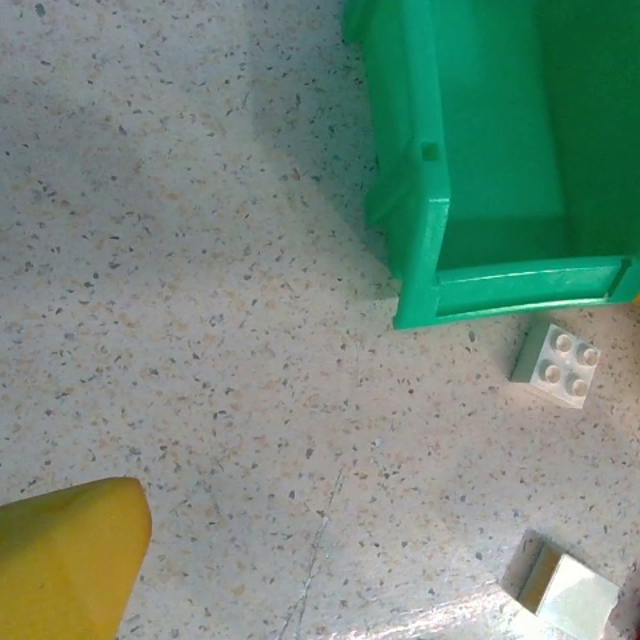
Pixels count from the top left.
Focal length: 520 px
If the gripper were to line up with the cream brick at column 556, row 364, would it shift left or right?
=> Right
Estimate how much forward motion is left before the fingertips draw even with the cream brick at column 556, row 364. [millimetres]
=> 145 mm
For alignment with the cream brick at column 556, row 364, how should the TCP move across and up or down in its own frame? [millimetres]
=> Right 73 mm, down 59 mm
